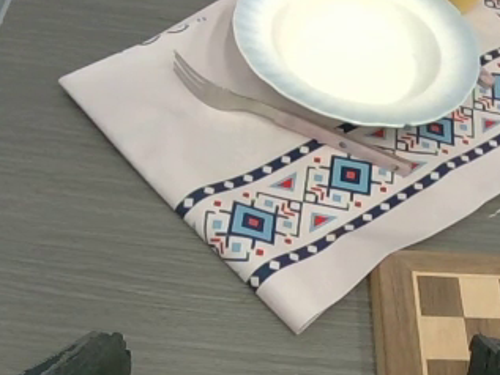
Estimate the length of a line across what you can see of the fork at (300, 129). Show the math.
Real size: about 18.7 cm
Edge pixels: (174, 70), (383, 168)
Size in the image = sqrt((383 - 174)^2 + (168 - 70)^2) = 231 px
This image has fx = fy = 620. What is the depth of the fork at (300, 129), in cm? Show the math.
Depth = focal length * real size / size in the image = 620 * 18.7 / 231 = 50.2 cm
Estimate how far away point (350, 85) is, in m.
0.515
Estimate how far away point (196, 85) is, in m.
0.495
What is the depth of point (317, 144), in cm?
49.7
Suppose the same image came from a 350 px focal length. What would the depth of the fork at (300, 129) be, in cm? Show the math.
Depth = focal length * real size / size in the image = 350 * 18.7 / 231 = 28.3 cm
